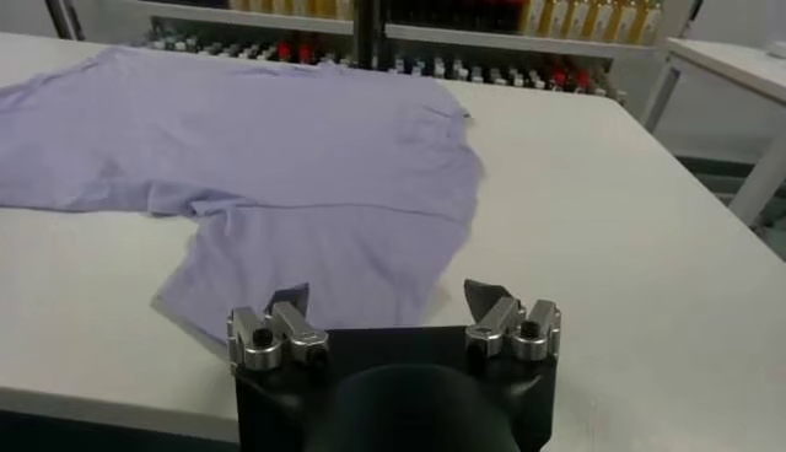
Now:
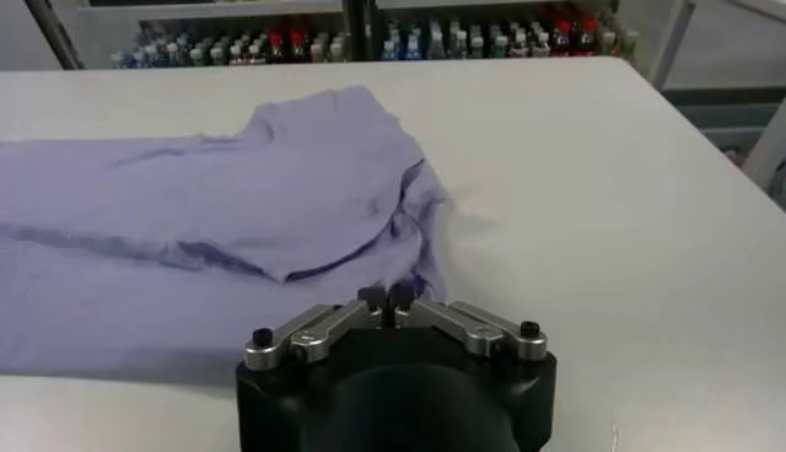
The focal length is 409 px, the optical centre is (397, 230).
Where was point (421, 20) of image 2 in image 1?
[426, 56]
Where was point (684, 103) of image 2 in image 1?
hidden
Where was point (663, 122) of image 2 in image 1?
[653, 158]
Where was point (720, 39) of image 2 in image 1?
[698, 113]
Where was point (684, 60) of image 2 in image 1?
[666, 127]
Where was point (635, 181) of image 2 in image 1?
[625, 203]
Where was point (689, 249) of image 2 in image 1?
[675, 267]
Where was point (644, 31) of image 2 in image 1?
[631, 92]
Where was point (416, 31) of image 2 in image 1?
[421, 64]
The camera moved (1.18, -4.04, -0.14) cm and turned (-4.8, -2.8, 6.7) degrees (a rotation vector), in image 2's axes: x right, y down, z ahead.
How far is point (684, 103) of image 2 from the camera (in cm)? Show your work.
Match in image 1: hidden, so can't triangulate
Depth by eye ≈ 210.0 cm
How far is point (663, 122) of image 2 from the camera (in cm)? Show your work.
Match in image 1: (653, 158)
Lens distortion: small
With the camera's turn undone = (653, 158) rotated by (4.8, 2.8, -6.7) degrees = (675, 87)
Parallax in y = 87 - 122 = -35 px
Pixels from centre = 87 - 230 = -143 px
Depth = (focal length · move down - pixels from centre · move ahead) / parallax = (409 · (-4.04) - (-143) · (-0.14)) / (-35) = (-1652.36 - 20.02) / (-35) = -1672.38 / (-35) = 47.8 cm
